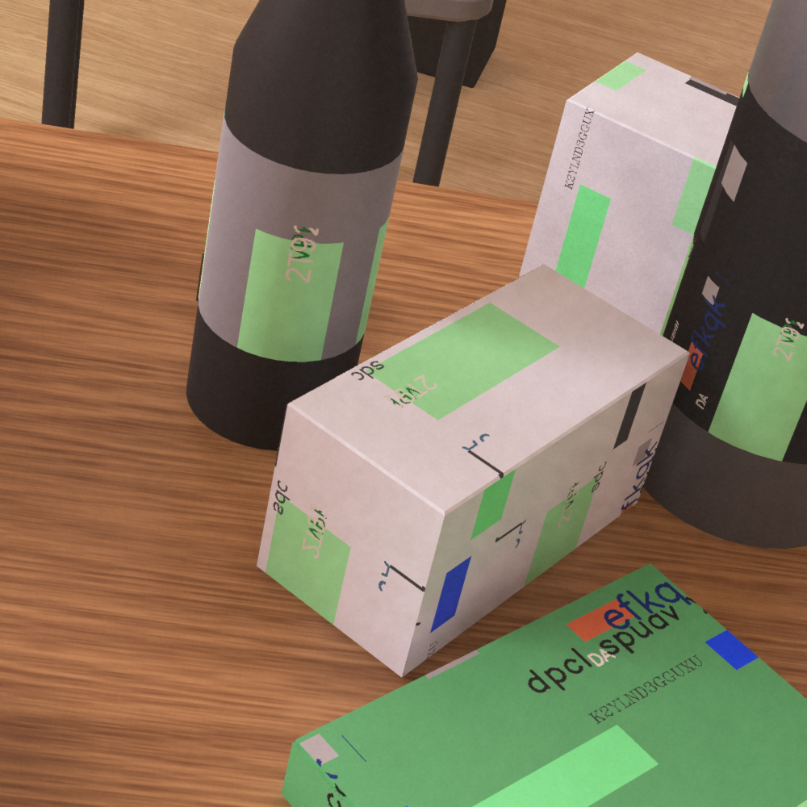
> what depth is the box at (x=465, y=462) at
534 mm
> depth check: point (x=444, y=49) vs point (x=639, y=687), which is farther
point (x=444, y=49)
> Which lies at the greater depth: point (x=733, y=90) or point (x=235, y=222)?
point (x=733, y=90)
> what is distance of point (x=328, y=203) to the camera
570 mm
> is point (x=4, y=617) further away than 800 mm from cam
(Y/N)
N
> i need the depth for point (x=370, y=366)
563 mm
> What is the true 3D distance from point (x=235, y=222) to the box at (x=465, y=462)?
118 mm
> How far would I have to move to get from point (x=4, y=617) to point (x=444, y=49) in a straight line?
1280 mm
